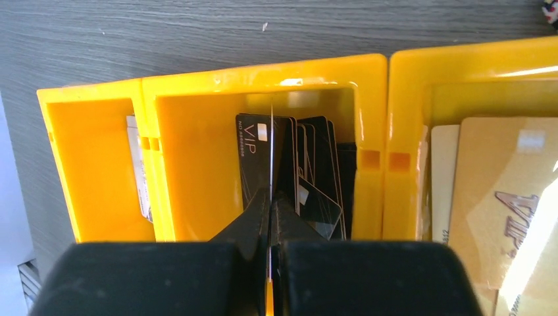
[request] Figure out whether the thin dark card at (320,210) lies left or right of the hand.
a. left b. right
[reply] b
